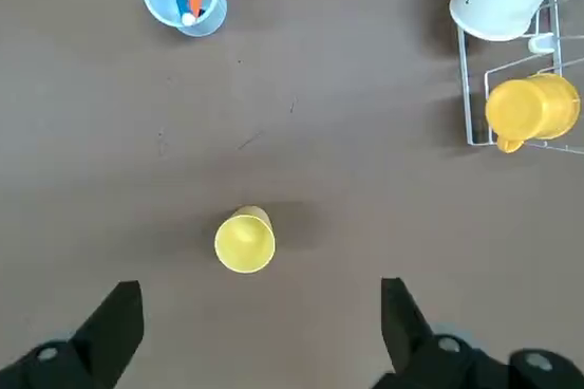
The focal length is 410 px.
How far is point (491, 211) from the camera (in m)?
0.592
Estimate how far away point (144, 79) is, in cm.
57.8
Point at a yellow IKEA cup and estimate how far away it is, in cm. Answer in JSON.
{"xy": [538, 105], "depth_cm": 41.5}
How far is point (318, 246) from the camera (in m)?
0.601
